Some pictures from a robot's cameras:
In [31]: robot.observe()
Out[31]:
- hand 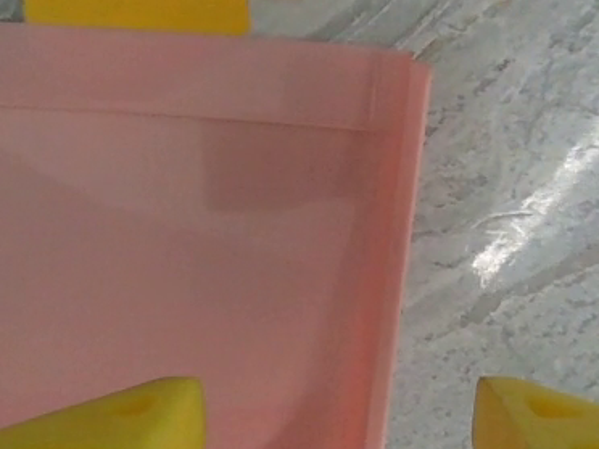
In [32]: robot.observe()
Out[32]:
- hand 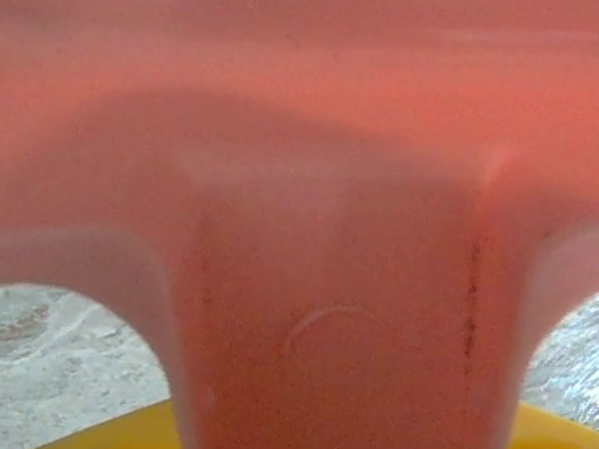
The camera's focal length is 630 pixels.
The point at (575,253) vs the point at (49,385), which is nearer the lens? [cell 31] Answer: point at (575,253)
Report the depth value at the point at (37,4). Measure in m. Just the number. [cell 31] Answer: 0.118
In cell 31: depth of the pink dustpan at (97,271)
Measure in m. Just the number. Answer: 0.143
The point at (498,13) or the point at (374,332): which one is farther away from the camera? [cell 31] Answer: point at (374,332)
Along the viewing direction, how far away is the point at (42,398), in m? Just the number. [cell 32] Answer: 0.161
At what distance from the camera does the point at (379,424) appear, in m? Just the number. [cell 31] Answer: 0.154
